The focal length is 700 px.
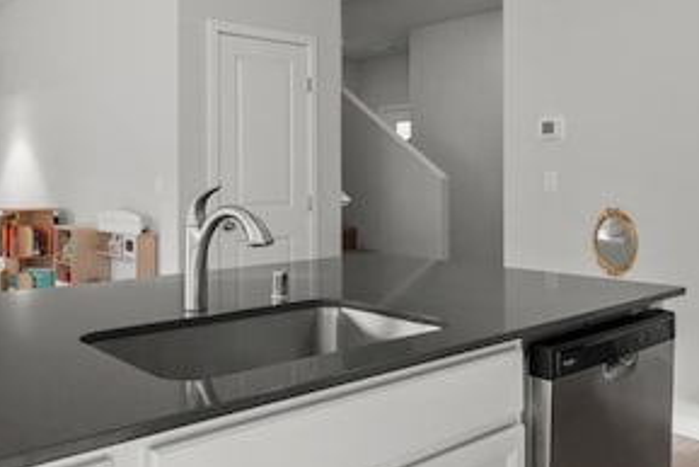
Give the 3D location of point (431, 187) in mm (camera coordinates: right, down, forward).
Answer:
(699, -436, 6414)

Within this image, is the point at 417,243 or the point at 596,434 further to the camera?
the point at 417,243

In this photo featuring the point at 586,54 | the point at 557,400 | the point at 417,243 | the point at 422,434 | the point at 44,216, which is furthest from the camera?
the point at 417,243

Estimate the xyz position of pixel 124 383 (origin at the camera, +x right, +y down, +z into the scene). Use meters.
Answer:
(-0.33, 0.21, 0.99)

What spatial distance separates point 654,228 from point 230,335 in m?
2.64

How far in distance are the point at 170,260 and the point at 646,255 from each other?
2.50m

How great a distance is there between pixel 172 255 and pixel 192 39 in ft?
4.10

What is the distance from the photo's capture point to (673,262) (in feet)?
11.6

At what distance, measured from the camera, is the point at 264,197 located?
13.8 feet

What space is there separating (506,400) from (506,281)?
57 cm

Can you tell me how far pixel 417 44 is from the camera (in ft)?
25.1

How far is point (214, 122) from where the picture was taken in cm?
392

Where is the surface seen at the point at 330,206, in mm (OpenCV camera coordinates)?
(-150, -188, 4605)

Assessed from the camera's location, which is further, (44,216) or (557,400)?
(44,216)

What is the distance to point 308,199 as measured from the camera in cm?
445

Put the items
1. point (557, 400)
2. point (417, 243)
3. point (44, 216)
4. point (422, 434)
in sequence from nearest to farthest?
point (422, 434), point (557, 400), point (44, 216), point (417, 243)

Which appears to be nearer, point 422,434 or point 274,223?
point 422,434

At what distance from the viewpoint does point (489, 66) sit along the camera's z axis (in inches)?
279

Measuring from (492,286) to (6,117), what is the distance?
18.3 ft

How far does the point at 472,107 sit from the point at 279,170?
3509 mm

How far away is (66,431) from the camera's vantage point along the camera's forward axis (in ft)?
2.68

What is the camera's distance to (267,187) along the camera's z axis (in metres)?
4.21

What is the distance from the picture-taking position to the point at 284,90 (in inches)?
168
